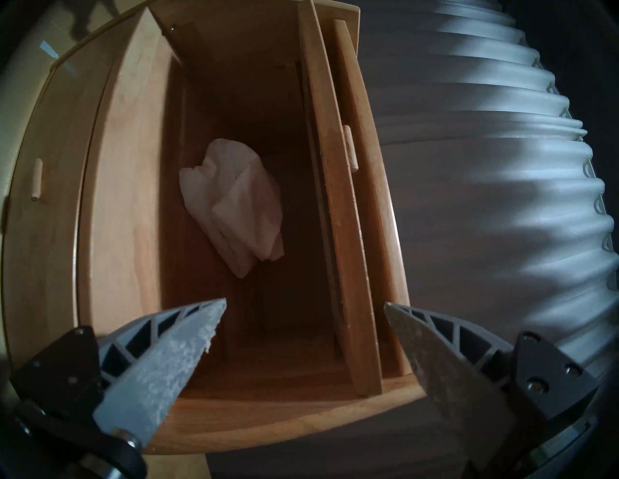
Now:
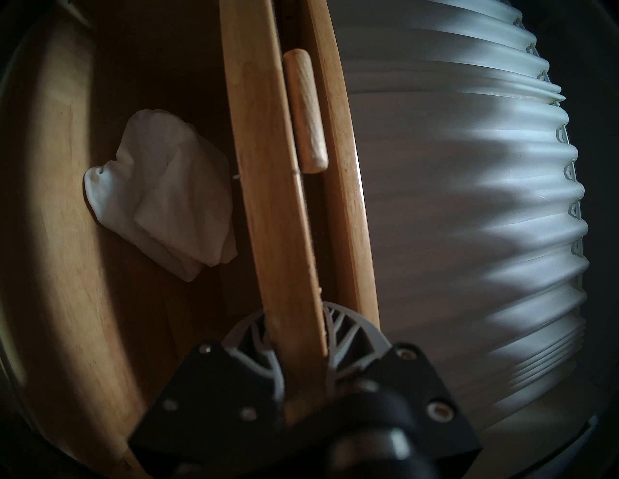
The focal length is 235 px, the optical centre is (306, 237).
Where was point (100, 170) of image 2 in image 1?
[191, 169]
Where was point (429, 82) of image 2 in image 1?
[455, 130]
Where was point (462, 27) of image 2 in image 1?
[483, 77]
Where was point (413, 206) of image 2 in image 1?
[448, 247]
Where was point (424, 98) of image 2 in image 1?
[452, 145]
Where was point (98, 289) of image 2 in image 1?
[176, 254]
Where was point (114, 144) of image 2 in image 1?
[199, 157]
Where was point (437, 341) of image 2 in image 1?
hidden
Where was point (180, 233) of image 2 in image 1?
[244, 226]
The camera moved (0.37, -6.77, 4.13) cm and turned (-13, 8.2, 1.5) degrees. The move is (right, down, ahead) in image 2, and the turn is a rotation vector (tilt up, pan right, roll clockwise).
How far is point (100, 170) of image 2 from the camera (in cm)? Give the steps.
In image 1: (191, 169)
Lens distortion: too large to triangulate
Depth by eye ≈ 16.0 cm
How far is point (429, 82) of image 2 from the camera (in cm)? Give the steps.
In image 1: (455, 130)
Lens distortion: too large to triangulate
Depth by eye ≈ 96.9 cm
